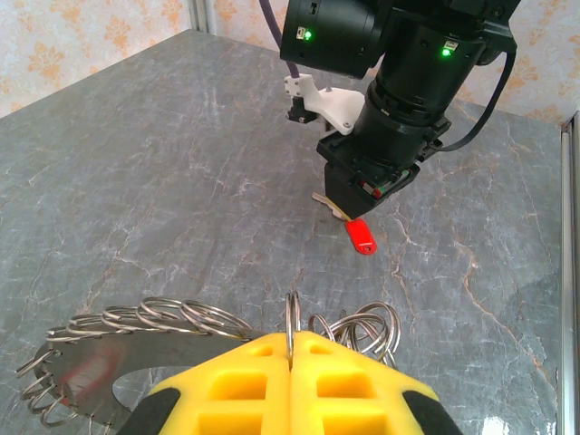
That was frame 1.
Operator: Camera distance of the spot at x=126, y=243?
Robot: 13.8 inches
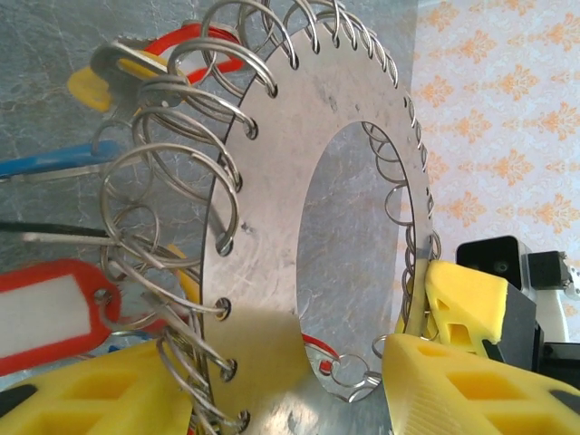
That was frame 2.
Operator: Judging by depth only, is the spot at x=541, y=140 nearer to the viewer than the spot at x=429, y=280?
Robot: no
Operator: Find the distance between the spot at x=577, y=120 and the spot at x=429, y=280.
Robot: 21.9 inches
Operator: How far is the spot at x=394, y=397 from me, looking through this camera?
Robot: 3.2 inches
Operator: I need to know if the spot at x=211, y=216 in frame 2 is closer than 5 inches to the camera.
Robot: yes
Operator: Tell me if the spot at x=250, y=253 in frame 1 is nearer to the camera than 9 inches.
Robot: no
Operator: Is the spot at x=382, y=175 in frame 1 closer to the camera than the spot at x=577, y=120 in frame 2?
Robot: yes
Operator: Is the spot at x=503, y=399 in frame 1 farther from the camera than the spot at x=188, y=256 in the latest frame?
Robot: yes
